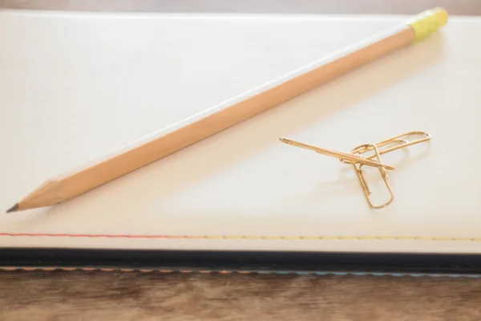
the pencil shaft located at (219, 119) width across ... 0.007 m
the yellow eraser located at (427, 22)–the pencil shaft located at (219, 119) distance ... 0.082 m
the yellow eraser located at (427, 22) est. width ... 0.008 m
